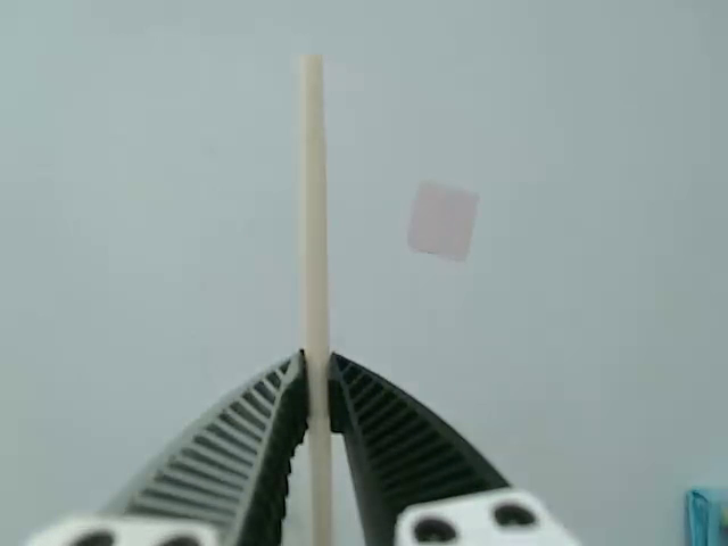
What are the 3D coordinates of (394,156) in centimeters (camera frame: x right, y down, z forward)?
(2.7, -8.0, 36.5)

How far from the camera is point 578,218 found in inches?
15.14

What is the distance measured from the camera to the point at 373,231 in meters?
0.370

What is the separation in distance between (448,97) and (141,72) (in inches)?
8.23

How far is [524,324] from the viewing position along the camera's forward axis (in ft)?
1.281

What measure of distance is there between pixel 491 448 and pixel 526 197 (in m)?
0.194

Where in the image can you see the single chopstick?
(313, 228)

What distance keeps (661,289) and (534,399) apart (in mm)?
129

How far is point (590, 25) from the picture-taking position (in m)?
0.363

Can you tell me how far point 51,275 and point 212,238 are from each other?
110 mm

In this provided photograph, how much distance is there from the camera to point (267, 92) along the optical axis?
0.352 m

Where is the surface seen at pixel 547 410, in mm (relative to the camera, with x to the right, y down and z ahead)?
(149, 109, 401)

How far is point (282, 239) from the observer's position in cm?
36.2

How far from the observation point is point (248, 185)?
1.169 feet

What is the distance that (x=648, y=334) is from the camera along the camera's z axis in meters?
0.403
